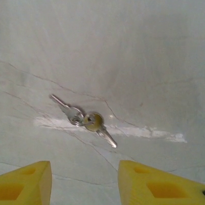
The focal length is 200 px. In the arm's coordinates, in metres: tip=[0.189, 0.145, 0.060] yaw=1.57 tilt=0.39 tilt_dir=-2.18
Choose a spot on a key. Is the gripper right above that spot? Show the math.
Key: pixel (86, 120)
Where the gripper would land: (107, 128)
Error right in the image ≈ -0.015 m
Error up in the image ≈ 0.005 m
Image right, in the arm's axes = (cos(yaw), sin(yaw)) = (cos(1.57), sin(1.57)) = (0.001, 1.000)
Image up, in the arm's axes = (-sin(yaw), cos(yaw)) = (-1.000, 0.001)
Move = error right × image right + error up × image up = -0.015 × (0.001, 1.000) + 0.005 × (-1.000, 0.001) = (-0.005, -0.015) m
New position = tip + move = (0.189, 0.145) + (-0.005, -0.015) = (0.184, 0.130) m
Length of the move = √((-0.005)² + (-0.015)²) = 0.016 m
Lined up (within 0.02 m)? 0.016 < 0.02, so yes
